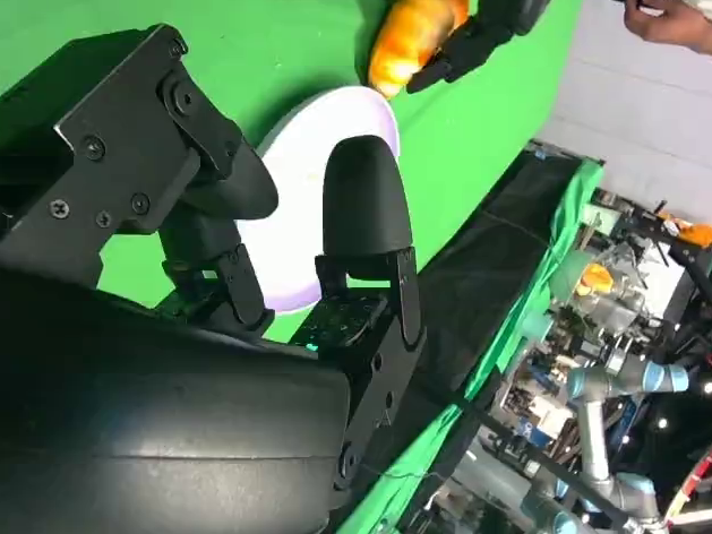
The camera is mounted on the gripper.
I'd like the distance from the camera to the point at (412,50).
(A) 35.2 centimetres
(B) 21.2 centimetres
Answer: A
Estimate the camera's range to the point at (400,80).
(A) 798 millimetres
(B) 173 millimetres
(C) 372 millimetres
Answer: C
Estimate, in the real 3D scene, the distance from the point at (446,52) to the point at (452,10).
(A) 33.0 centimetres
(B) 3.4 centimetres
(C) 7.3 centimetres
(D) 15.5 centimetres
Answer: B
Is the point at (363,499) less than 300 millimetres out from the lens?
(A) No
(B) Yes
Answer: A
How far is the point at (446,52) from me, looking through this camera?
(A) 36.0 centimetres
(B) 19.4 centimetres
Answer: A
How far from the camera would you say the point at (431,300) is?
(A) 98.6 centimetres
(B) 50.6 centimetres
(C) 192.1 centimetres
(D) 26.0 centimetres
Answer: A
